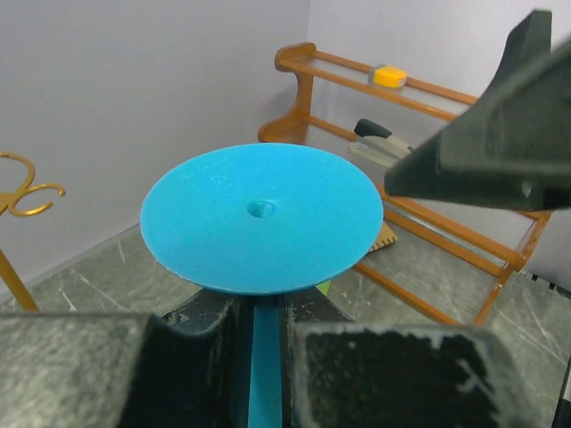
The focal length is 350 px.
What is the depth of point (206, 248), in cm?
9.4
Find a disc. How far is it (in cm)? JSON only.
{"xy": [264, 218], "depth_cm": 10.6}
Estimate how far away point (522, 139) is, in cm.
9.7
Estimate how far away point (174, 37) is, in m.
0.58
